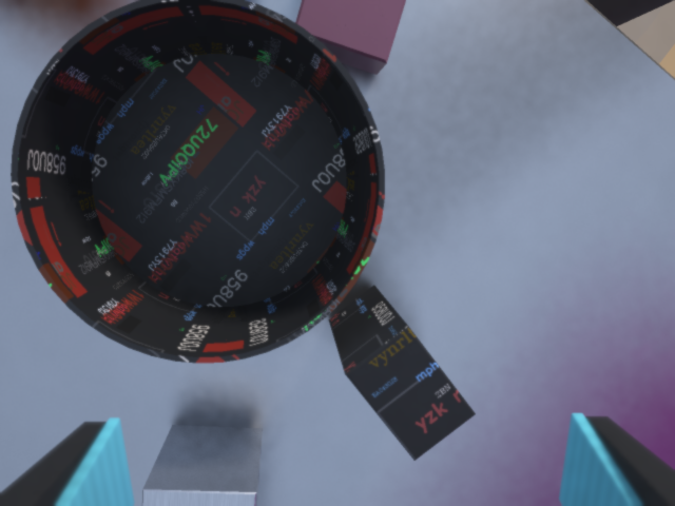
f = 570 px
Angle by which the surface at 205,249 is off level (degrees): 0
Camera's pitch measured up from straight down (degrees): 9
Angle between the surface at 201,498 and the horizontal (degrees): 1
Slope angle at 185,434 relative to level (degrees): 90
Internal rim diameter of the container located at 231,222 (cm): 12.4
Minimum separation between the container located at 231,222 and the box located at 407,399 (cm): 1.6
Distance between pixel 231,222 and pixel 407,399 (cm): 11.4
